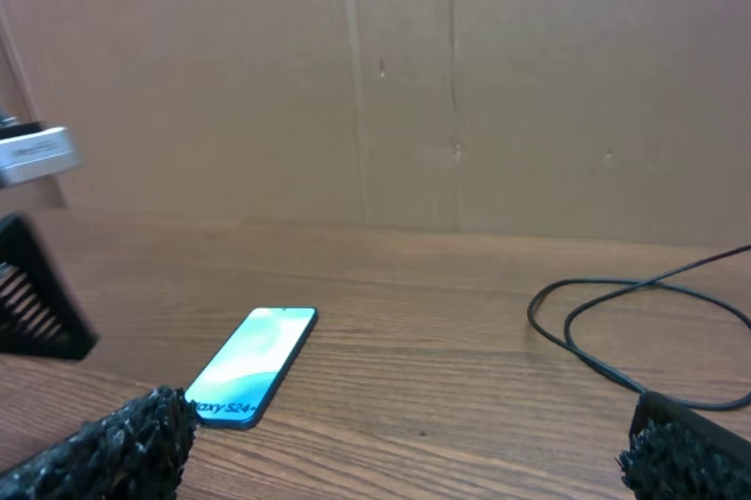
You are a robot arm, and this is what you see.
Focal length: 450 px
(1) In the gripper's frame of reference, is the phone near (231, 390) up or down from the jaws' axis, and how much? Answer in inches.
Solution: 7.5 inches down
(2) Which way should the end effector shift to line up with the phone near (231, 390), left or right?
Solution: Left
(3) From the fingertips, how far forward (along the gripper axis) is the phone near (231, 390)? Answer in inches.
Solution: About 8.5 inches
